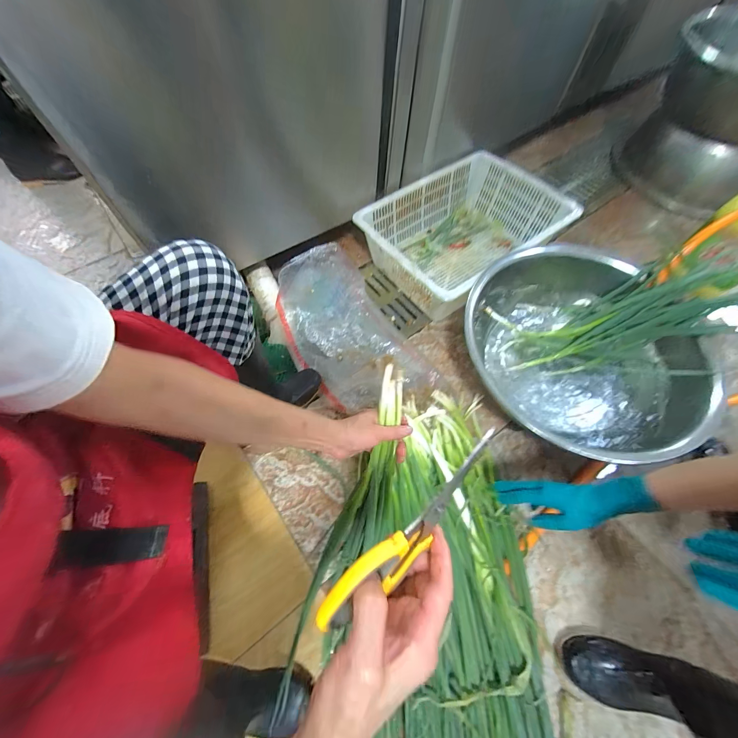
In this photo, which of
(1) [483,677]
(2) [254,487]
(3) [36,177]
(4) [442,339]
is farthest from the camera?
(3) [36,177]

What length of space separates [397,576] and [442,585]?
41mm

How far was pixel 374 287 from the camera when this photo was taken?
1.081m

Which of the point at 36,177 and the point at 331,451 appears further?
the point at 36,177

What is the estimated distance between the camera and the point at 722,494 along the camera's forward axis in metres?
0.422

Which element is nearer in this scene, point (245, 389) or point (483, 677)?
point (245, 389)

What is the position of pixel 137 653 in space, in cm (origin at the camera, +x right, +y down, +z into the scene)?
(-24.2, 29.7, 33.1)

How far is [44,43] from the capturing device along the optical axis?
2.494 feet

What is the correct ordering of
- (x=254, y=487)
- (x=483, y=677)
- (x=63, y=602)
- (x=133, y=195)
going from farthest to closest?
(x=133, y=195), (x=254, y=487), (x=483, y=677), (x=63, y=602)

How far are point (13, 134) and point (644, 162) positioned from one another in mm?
2374

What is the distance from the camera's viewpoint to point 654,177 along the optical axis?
1.260 m

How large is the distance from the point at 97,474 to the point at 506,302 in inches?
38.62

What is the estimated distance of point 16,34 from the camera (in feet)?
2.384

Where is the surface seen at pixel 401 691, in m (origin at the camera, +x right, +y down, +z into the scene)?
(0.020, 0.193, 0.189)

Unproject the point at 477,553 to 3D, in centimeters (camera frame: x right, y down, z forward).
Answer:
(21.6, 36.8, 63.0)

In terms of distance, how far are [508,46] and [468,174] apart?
14.67 inches

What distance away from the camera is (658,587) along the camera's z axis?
0.679 metres

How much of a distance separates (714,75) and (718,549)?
1.615 meters

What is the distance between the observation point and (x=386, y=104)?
1140mm

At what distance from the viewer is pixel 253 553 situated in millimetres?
703

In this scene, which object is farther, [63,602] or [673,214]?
[673,214]

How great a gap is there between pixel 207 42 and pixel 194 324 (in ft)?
3.020

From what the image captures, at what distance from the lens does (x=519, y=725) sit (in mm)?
549
